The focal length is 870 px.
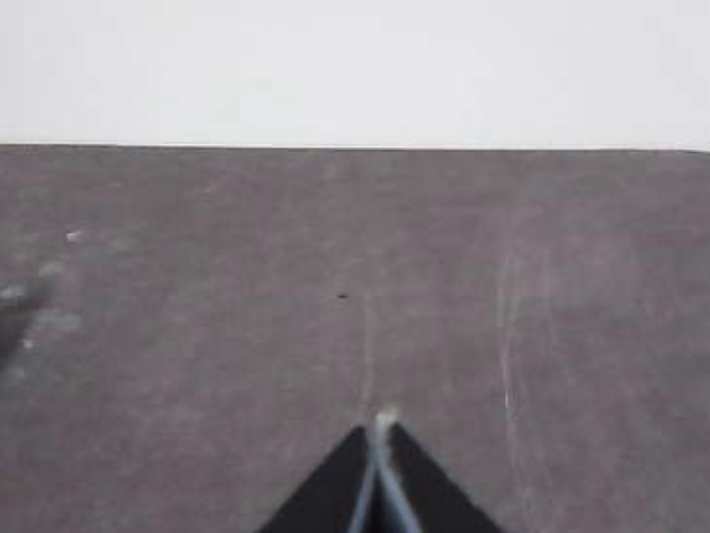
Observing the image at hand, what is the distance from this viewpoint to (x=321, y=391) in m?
0.418

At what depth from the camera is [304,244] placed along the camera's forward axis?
22.50 inches

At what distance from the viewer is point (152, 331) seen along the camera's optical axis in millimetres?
467

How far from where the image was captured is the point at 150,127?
2.412 feet

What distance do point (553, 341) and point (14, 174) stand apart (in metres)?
0.429

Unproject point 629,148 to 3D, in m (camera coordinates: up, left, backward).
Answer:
(0.105, -0.244, -0.775)

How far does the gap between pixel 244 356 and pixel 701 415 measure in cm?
22.3

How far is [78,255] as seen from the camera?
21.50 inches

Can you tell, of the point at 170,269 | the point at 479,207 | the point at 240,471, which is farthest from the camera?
the point at 479,207

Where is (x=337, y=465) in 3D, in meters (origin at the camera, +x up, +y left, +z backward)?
(-0.026, 0.002, -0.112)

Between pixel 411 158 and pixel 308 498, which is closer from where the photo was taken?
pixel 308 498

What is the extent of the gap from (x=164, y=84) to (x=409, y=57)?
20.2cm

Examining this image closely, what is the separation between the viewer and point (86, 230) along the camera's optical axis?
0.580m

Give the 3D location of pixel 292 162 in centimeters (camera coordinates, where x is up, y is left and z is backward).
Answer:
(8.5, 5.1, -71.6)

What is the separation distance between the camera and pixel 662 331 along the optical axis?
47.9cm

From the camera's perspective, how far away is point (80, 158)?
70.8 cm

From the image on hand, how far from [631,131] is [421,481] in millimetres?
713

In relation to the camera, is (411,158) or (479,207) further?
(411,158)

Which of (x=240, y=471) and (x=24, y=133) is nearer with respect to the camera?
(x=240, y=471)

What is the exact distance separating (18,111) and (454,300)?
1.379ft

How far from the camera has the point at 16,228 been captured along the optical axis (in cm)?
57.9

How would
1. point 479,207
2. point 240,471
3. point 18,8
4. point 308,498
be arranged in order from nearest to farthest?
point 308,498, point 240,471, point 479,207, point 18,8

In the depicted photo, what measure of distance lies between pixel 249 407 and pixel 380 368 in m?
0.071
